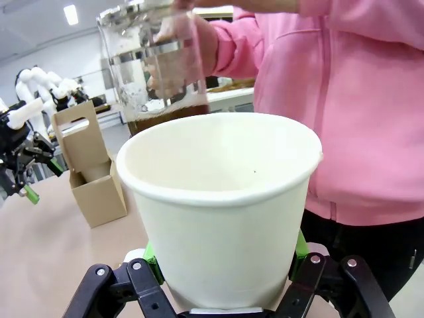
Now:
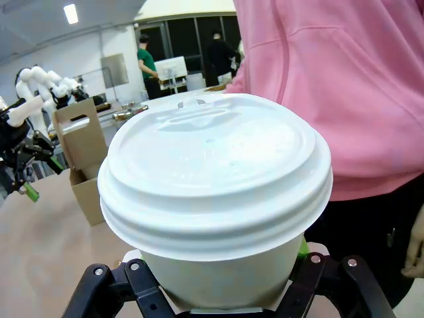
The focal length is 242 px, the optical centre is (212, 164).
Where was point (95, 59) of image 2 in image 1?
[95, 60]
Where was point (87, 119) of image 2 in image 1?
[87, 121]
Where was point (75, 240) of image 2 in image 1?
[75, 242]
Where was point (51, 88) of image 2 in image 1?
[51, 89]
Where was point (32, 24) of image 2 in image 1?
[32, 25]
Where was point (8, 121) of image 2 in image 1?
[8, 124]
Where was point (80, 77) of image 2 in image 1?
[80, 78]
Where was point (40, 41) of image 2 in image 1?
[40, 42]
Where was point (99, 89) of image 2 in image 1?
[98, 90]
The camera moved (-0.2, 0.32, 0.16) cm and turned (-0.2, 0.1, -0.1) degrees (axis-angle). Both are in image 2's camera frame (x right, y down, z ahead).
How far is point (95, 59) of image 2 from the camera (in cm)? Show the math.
Same point in image 1: (95, 60)
Lens distortion: too large to triangulate
Estimated depth ~ 517.4 cm
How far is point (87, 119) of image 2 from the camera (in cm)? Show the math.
Same point in image 1: (87, 121)
Lens distortion: too large to triangulate
Estimated depth ~ 44.2 cm
